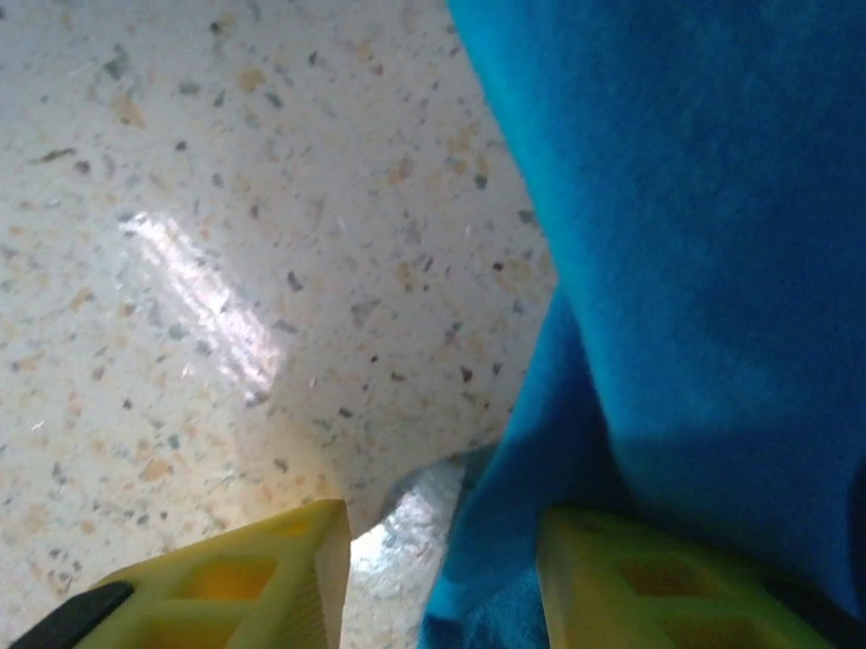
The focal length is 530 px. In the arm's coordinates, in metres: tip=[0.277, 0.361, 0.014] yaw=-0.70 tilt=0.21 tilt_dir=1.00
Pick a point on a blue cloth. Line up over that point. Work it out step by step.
Blue cloth: at (686, 134)
Going straight down, the gripper lands at: (442, 526)
Gap right in the picture ≈ 0.032 m
Gap up in the picture ≈ 0.063 m
Picture right, in the arm's axes = (cos(yaw), sin(yaw)) = (cos(-0.70), sin(-0.70)) = (0.765, -0.644)
Picture up, in the arm's axes = (-sin(yaw), cos(yaw)) = (0.644, 0.765)
Move = gap right × picture right + gap up × picture up = 0.032 × (0.765, -0.644) + 0.063 × (0.644, 0.765) = (0.065, 0.028) m
Target = tip + move = (0.277, 0.361) + (0.065, 0.028) = (0.342, 0.389) m
Distance to move = √(0.065² + 0.028²) = 0.071 m
Lined up before the move (within 0.02 m)? 0.071 ≥ 0.02, so no
